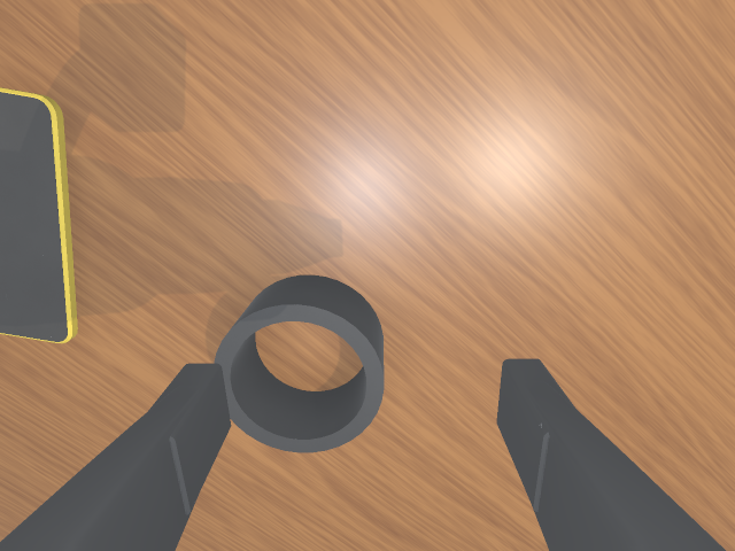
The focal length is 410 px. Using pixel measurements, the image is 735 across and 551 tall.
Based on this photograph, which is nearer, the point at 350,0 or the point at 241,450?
the point at 350,0

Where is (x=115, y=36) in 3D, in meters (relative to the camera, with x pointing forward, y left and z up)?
(0.219, 0.134, 0.127)

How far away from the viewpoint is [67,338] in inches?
10.62

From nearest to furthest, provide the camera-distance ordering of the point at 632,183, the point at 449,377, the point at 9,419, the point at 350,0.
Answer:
the point at 350,0, the point at 632,183, the point at 449,377, the point at 9,419

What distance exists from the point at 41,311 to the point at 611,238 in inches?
14.07

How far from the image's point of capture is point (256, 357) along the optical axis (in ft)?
0.90

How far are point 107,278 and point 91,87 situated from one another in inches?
4.43

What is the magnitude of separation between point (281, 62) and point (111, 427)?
27.8cm

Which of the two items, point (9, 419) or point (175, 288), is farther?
point (9, 419)

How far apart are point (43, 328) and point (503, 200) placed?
30.2cm

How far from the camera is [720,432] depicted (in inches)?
11.27

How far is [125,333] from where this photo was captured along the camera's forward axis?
27.6 cm

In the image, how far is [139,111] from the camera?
0.757ft

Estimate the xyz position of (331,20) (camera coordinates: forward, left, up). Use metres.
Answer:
(0.213, 0.019, 0.132)

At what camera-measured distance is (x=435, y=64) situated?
21.8 cm

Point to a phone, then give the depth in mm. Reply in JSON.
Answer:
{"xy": [35, 220], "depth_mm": 245}

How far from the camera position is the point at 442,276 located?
25.6cm

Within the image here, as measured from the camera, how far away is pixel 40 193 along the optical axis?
23.9 centimetres
